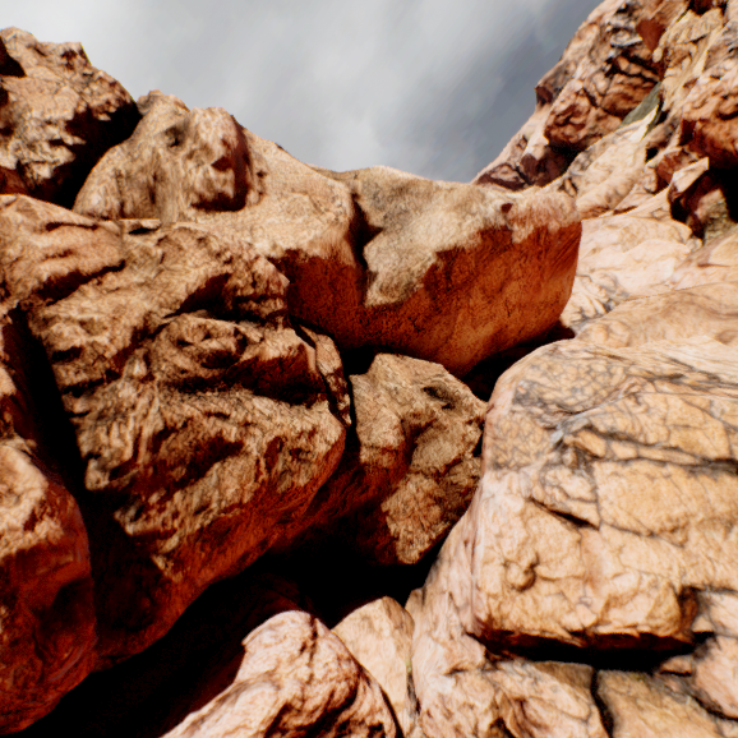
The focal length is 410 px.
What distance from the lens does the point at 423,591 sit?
11.8m

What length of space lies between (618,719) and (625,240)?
1652cm

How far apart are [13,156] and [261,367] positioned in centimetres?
975

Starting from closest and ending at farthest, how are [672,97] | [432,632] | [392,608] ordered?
[432,632], [392,608], [672,97]

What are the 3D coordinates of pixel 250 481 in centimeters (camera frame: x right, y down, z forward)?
(-223, 213, 771)

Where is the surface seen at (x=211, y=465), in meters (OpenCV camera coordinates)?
(-2.93, 1.79, 7.56)

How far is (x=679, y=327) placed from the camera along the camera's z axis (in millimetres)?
12232

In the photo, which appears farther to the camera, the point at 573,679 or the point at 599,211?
the point at 599,211

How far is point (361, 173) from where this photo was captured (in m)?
11.0

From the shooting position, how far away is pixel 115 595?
23.8 ft

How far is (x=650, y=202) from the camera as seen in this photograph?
20620 mm

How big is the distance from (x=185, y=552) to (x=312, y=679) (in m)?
3.58

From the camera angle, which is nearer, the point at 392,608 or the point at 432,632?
the point at 432,632

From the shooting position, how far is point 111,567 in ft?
23.4

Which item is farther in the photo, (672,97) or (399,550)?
(672,97)

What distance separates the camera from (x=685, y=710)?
6.64m

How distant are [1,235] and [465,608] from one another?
11.7m

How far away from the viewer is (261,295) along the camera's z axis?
8238mm

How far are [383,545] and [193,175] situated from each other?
10435 millimetres

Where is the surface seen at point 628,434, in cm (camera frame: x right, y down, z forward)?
(529, 133, 841)

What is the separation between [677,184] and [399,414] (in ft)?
56.5

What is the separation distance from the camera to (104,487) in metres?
6.72

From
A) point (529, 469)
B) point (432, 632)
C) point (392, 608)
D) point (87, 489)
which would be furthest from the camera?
point (392, 608)
